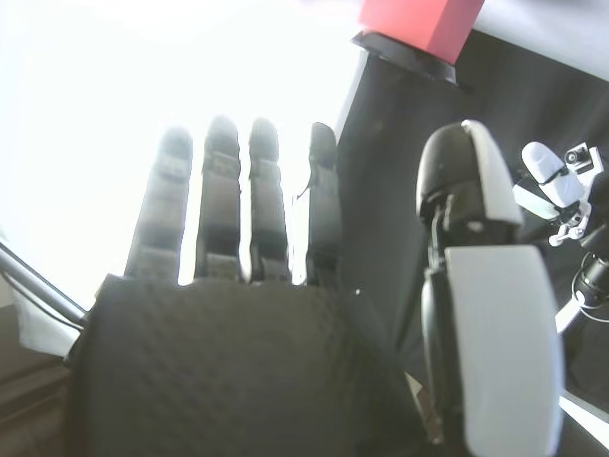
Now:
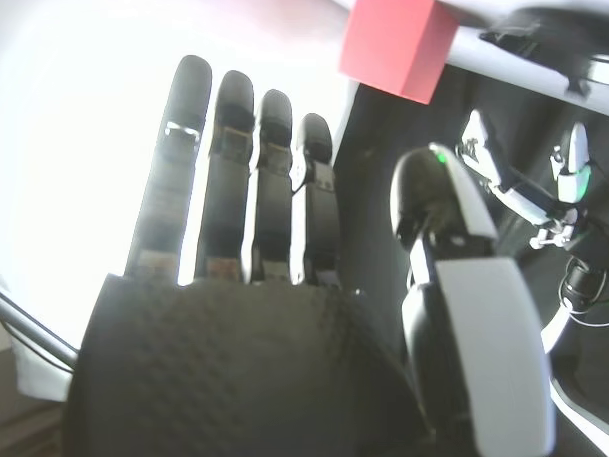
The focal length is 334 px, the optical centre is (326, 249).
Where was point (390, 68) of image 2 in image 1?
[418, 17]
